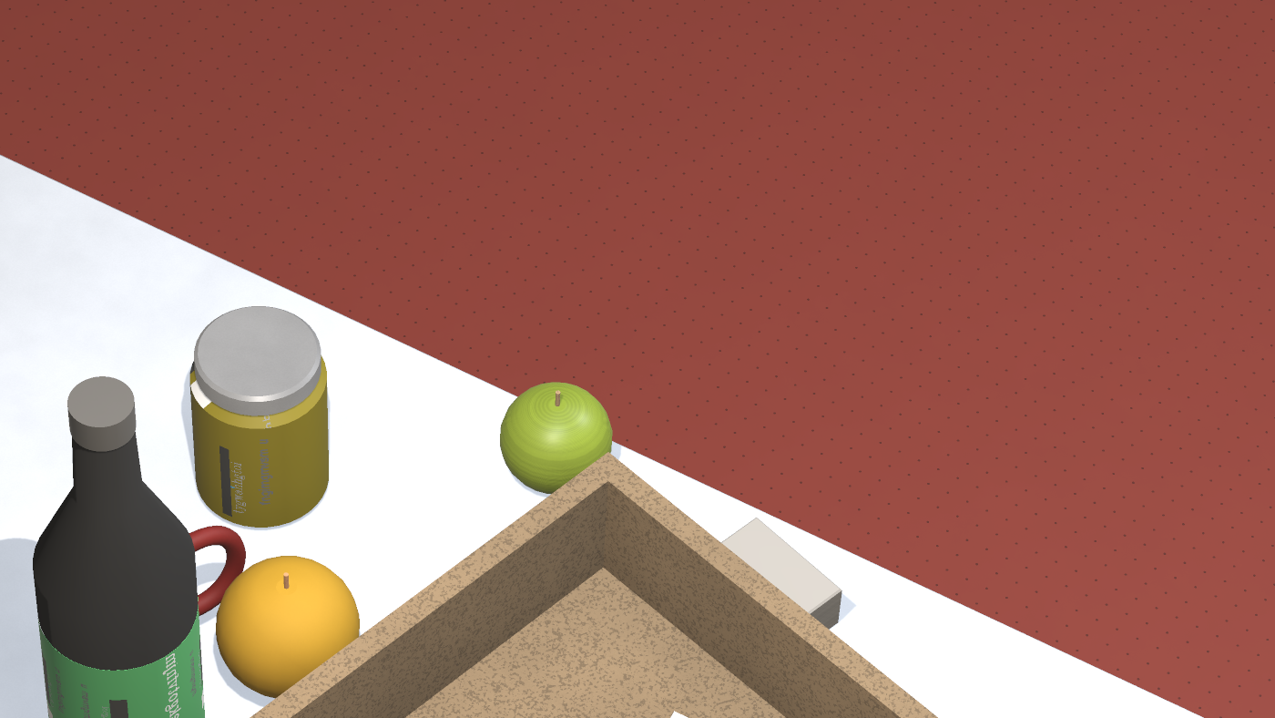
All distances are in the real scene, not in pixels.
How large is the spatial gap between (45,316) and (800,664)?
48.8 centimetres

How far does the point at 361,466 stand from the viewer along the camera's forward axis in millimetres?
2300

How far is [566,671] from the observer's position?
2.21 meters

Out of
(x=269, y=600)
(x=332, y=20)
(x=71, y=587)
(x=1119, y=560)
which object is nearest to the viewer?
(x=71, y=587)

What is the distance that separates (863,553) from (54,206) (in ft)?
2.71

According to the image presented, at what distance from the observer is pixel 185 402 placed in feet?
7.62

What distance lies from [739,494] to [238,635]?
0.95 meters

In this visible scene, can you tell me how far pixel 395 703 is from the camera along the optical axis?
217.3 centimetres

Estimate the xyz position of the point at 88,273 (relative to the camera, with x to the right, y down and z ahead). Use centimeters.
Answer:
(-30.4, -4.7, 238.2)

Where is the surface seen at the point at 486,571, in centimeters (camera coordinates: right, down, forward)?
(-7.6, 10.7, 216.3)

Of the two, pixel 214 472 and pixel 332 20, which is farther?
pixel 332 20

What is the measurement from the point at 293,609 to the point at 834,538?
3.108ft

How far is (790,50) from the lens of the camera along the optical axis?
336.4 cm

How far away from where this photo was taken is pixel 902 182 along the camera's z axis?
10.748 ft

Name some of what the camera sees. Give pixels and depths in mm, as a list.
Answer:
- bottle (116, 579): 1983 mm

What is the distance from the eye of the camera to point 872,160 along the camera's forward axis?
129.52 inches

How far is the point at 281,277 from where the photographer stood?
318.8 cm
